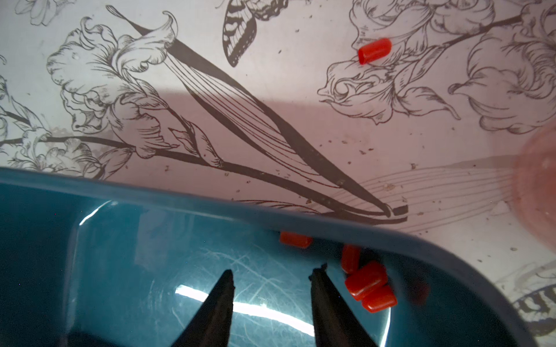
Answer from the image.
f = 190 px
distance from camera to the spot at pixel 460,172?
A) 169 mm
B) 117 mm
B)
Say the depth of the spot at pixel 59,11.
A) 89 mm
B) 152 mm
B)
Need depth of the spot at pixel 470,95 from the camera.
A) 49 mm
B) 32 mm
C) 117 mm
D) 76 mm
C)
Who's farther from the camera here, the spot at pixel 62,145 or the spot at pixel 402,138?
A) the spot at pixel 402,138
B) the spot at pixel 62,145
B)
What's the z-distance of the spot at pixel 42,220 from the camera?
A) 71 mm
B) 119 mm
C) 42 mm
B)
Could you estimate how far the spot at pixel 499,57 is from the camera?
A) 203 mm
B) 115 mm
B)
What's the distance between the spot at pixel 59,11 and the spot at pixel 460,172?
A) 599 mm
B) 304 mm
B)
